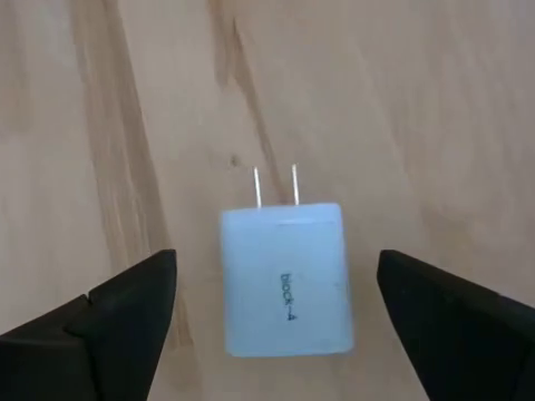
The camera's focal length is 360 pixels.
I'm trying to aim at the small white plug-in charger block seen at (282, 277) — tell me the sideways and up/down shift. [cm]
0.1 cm right / 0.2 cm down

